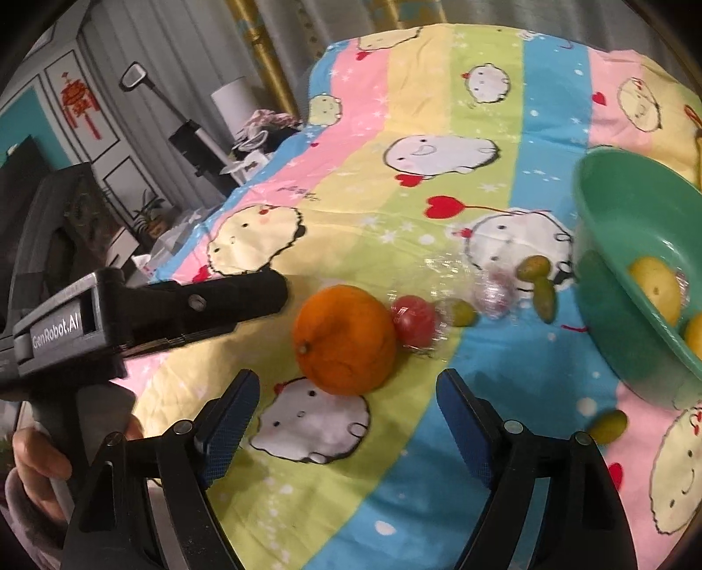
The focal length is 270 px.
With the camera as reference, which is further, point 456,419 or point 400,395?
point 400,395

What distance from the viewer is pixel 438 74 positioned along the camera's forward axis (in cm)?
32.3

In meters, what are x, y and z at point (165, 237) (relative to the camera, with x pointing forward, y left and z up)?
(0.843, 0.700, 0.236)

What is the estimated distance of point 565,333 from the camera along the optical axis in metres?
0.133

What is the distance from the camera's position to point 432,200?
259mm

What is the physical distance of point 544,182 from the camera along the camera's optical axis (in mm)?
226

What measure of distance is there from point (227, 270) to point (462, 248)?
0.254 m

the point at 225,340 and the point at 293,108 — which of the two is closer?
the point at 225,340

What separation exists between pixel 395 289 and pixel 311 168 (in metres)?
0.298

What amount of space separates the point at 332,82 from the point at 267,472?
625 mm

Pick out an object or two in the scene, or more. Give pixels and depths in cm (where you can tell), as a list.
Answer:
- striped cartoon bedsheet [482,79]
- patterned cloth [438,109]: 36.6 cm
- orange [344,340]: 13.4 cm

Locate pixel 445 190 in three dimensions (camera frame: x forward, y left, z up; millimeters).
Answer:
(264, -104, 118)

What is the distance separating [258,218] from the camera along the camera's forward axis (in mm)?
338

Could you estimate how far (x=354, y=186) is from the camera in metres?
0.320

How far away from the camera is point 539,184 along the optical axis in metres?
0.225

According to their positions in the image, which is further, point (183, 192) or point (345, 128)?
point (183, 192)

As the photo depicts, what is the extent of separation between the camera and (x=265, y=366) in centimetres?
19.9

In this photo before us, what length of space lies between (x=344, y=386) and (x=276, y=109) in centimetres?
121.1
